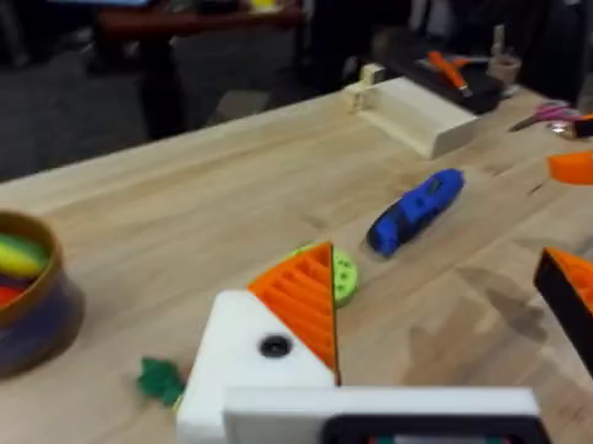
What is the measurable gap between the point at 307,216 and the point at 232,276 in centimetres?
14.3

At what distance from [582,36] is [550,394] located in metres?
1.192

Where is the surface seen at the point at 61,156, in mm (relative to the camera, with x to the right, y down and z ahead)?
(-1110, -313, 2232)

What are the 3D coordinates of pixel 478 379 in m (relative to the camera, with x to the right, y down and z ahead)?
(0.185, 0.160, 0.442)

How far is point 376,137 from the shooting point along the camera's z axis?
0.783m

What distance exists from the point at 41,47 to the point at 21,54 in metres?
0.208

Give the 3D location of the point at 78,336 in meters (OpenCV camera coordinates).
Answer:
(-0.215, 0.113, 0.463)

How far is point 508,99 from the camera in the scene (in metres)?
0.932

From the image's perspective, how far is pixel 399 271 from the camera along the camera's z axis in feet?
1.791

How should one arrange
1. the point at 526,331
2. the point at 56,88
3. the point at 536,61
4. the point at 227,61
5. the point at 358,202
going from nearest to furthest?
1. the point at 526,331
2. the point at 358,202
3. the point at 536,61
4. the point at 56,88
5. the point at 227,61

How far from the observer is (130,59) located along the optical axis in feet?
9.525

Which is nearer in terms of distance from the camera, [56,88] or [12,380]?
[12,380]

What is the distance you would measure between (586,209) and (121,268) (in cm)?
66.1

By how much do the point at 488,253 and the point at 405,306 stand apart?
15.8 cm

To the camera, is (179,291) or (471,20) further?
(471,20)

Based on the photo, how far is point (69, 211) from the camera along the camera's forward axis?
59.9cm

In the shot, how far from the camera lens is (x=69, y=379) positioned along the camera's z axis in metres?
0.428

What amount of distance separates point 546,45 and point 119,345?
5.498 feet

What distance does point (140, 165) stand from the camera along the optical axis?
0.682 m

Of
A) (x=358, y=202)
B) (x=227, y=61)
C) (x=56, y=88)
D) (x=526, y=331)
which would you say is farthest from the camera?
(x=227, y=61)

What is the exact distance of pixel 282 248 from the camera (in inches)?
22.29

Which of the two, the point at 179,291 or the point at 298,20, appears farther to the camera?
the point at 298,20

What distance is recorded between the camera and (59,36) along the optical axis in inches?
127.43
